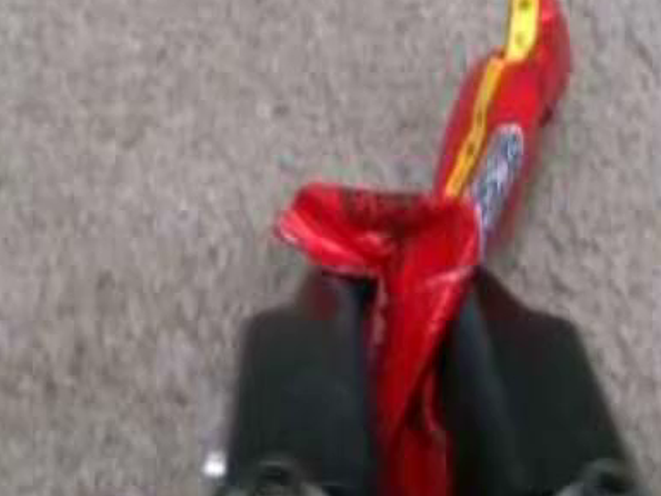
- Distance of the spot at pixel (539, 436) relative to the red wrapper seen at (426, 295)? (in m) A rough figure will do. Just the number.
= 0.03
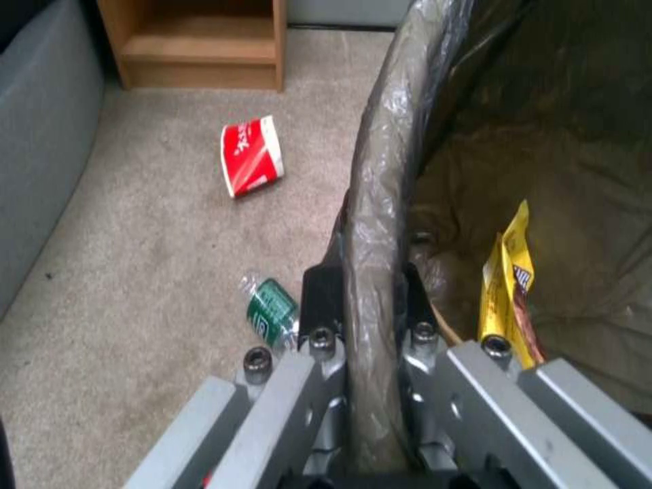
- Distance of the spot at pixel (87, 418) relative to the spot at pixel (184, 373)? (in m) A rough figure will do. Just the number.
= 0.12
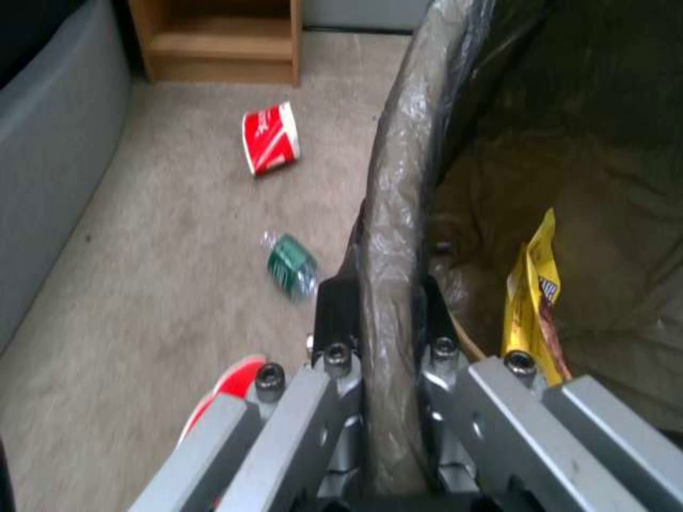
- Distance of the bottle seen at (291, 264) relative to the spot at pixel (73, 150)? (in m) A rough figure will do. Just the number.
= 0.40
